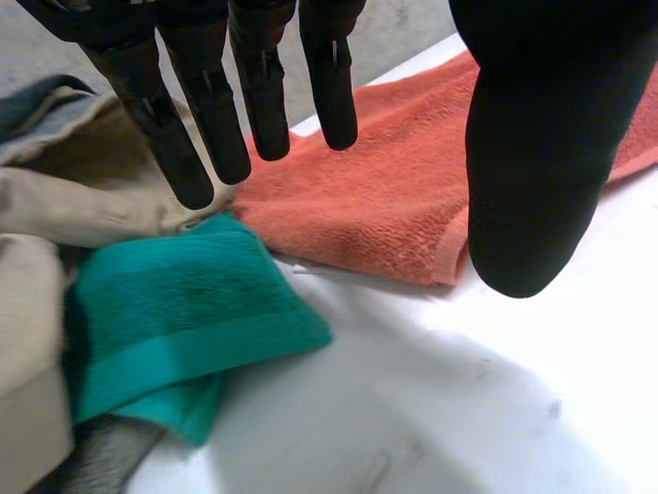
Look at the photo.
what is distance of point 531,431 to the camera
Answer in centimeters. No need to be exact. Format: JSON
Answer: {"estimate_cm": 11}
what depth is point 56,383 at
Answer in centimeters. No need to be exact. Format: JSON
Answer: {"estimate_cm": 14}
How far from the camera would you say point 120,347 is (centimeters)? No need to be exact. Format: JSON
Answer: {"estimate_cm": 16}
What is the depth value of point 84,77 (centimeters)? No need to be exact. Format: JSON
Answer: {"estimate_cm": 53}
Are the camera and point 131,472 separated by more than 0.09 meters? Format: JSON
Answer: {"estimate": true}
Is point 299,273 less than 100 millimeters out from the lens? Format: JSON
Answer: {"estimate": false}
